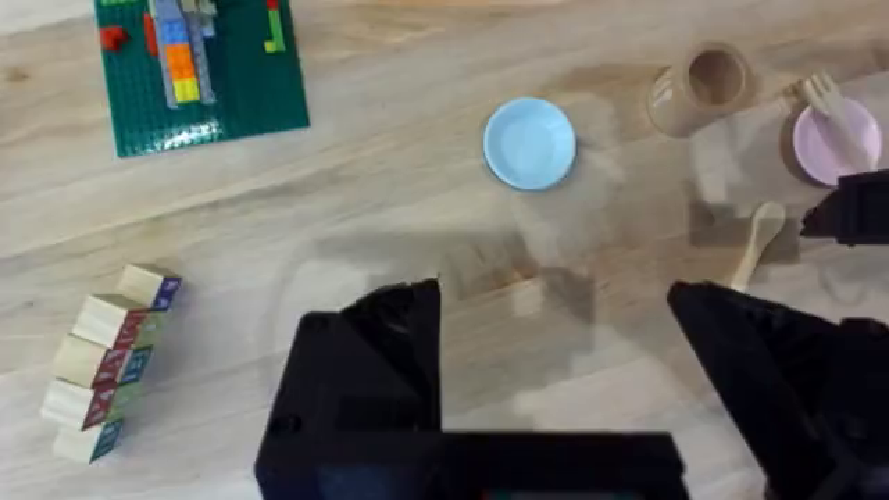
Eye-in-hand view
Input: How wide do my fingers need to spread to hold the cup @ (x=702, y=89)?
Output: Approx. 5.4 centimetres
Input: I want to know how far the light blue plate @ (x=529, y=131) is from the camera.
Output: Approx. 44.1 centimetres
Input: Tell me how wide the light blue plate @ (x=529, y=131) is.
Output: Approx. 7.9 centimetres
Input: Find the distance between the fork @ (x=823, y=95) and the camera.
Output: Approx. 44.3 centimetres
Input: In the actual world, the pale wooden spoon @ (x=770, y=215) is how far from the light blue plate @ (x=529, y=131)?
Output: Approx. 22.6 centimetres
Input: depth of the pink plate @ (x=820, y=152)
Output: Approx. 45.1 centimetres
